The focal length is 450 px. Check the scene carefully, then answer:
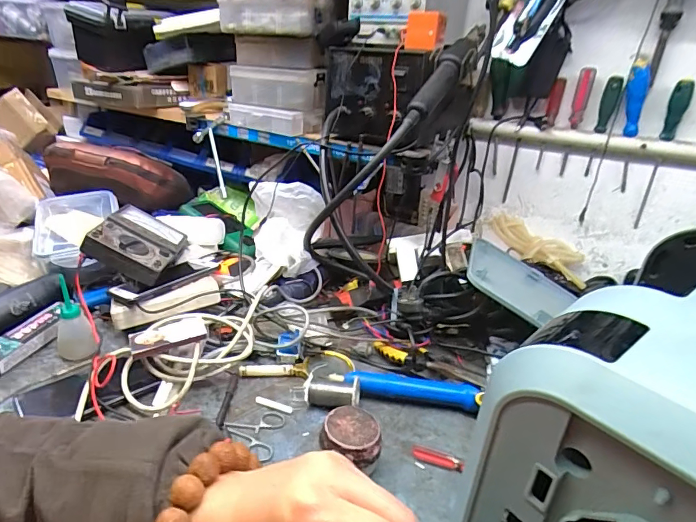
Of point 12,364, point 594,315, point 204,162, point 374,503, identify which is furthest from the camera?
point 204,162

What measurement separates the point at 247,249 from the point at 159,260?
8.91 inches

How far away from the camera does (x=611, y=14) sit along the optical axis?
0.73 metres

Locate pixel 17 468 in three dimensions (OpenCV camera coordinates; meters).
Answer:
(-0.222, 0.139, 0.288)

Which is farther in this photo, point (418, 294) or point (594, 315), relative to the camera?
point (418, 294)

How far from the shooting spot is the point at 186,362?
0.55 metres

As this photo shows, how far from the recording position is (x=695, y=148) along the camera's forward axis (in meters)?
0.73

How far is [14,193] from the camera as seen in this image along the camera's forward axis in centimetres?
77.8

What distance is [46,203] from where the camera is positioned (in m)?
0.83

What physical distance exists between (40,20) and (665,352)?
4.168ft

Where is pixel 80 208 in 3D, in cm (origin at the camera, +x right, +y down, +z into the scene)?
(-53.3, -10.5, 86.3)

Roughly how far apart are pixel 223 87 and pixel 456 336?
2.335 ft

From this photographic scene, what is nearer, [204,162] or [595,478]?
[595,478]

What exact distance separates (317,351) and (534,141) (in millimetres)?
547

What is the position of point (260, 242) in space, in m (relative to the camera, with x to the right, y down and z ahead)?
(-0.145, -0.030, 0.737)

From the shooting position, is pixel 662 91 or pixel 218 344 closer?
pixel 218 344

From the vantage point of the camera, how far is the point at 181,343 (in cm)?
53.8

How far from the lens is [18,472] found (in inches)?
11.28

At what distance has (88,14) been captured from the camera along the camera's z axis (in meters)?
0.81

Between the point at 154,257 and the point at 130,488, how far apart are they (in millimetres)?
440

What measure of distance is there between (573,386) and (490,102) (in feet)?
2.41

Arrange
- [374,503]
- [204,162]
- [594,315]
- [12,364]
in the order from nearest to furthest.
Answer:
1. [374,503]
2. [594,315]
3. [12,364]
4. [204,162]

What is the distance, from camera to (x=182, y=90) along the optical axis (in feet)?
3.18
